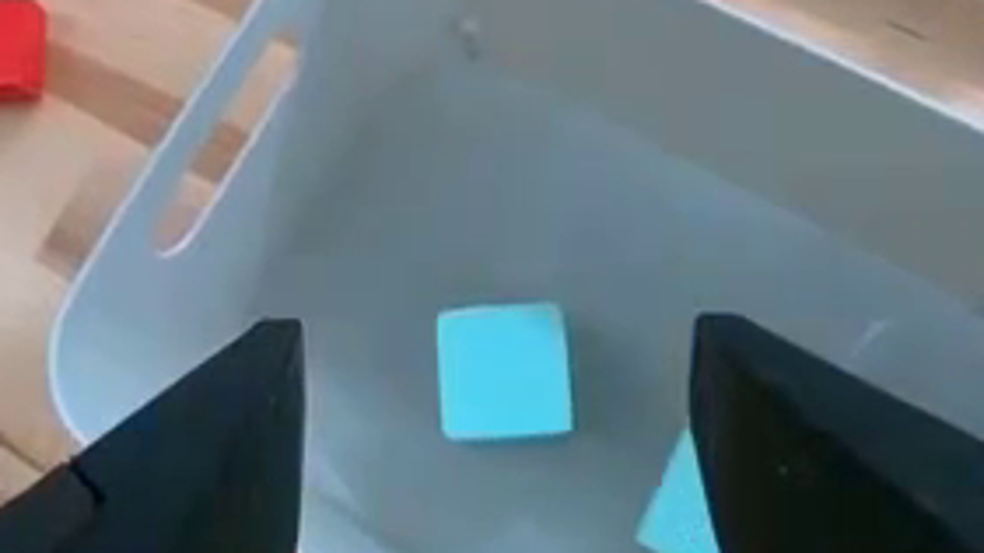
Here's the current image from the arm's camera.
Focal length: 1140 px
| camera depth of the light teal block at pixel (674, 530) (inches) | 11 |
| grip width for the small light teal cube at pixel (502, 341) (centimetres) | 3 |
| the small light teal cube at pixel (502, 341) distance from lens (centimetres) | 26 |
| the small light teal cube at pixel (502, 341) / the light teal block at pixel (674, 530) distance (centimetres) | 7 |
